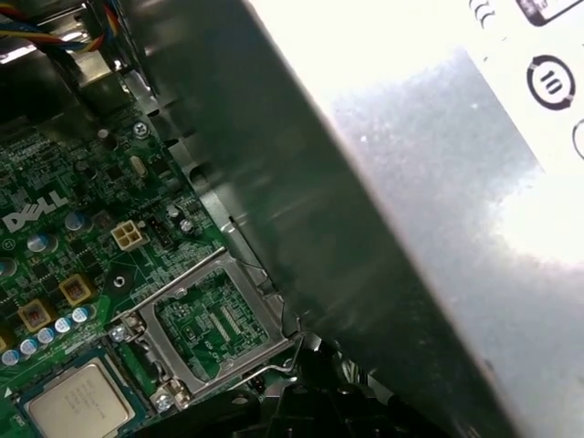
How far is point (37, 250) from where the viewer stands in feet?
0.491

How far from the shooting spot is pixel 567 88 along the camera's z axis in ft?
0.136

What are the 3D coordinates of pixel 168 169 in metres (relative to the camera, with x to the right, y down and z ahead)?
(-0.058, -0.026, 0.171)

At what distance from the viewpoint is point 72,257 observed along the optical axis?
0.159 m

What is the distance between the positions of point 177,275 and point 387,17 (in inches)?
5.87

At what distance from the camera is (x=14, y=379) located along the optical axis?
149 millimetres

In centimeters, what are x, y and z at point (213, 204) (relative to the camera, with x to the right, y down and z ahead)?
(-3.8, -0.9, 17.9)

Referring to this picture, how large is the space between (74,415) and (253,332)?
0.262 ft

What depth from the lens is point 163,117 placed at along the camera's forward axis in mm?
180

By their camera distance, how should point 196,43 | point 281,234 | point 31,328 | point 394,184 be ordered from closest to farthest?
point 394,184, point 196,43, point 281,234, point 31,328

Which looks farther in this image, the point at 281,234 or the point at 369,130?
the point at 281,234

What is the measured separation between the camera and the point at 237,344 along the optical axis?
167 millimetres

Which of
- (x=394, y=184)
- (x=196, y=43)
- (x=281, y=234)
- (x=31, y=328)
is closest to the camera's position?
(x=394, y=184)

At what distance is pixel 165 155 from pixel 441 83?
0.154m

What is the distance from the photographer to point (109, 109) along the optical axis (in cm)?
16.6

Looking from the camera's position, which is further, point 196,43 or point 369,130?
point 196,43

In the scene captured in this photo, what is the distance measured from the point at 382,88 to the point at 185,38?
0.045 metres

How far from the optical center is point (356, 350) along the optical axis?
9.0 cm

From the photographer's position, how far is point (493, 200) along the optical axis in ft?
0.125

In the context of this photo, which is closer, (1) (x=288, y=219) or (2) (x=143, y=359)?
(1) (x=288, y=219)

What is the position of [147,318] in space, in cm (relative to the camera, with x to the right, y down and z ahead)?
(-6.4, 4.2, 16.0)

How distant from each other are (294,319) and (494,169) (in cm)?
14.6

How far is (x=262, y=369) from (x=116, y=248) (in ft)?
0.283
